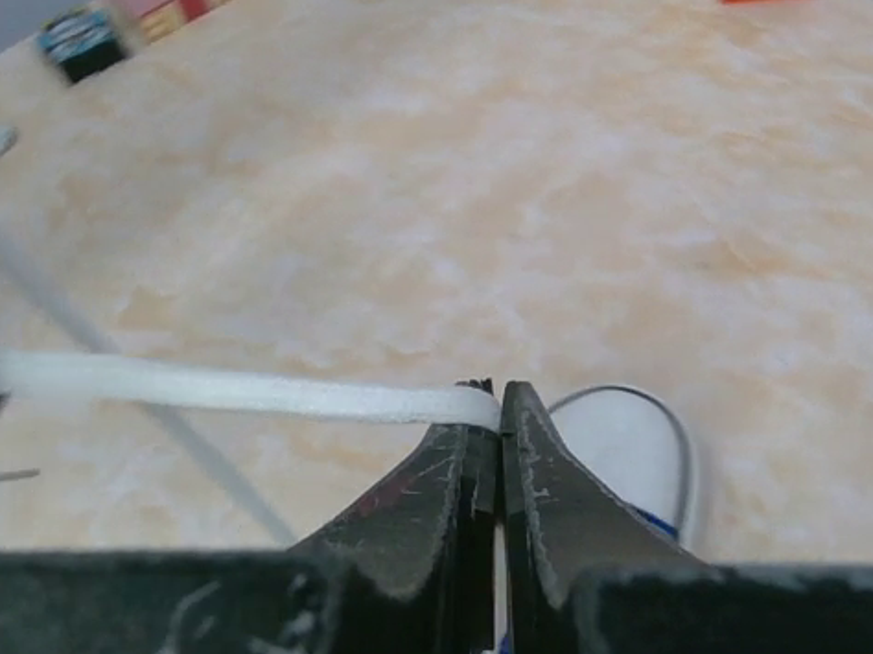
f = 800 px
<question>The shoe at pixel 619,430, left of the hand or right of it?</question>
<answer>right</answer>
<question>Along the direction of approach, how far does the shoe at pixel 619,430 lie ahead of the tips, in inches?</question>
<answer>3.0</answer>
